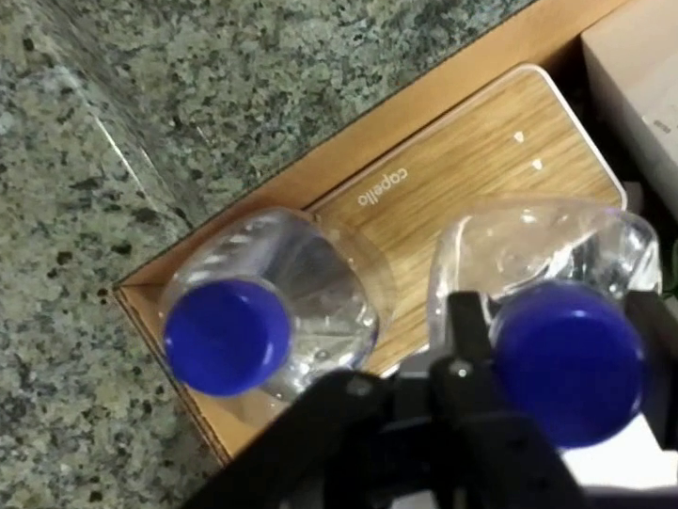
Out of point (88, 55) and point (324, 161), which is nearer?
point (324, 161)

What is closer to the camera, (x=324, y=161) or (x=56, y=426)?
(x=324, y=161)

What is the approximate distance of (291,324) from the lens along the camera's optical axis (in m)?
0.193

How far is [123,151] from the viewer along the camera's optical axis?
0.430m

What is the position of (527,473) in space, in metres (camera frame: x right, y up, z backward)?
(0.024, -0.029, -0.087)

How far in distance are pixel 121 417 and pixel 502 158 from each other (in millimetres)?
269

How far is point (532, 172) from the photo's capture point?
1.127 ft

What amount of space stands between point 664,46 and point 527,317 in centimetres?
26.1

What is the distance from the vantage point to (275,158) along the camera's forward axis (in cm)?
53.4

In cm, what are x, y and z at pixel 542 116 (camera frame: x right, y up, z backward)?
(10.3, 7.1, -34.2)

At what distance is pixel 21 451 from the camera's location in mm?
436

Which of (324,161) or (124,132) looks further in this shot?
(124,132)

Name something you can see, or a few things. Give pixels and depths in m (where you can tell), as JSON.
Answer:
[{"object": "held bottle", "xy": [543, 236]}, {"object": "wood-topped package", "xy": [477, 162], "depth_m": 0.347}]

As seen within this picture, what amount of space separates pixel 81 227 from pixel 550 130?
0.276 meters

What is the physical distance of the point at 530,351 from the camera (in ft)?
0.451

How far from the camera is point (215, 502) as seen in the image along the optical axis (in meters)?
0.093

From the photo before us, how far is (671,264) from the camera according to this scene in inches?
14.02

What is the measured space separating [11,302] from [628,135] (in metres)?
0.370
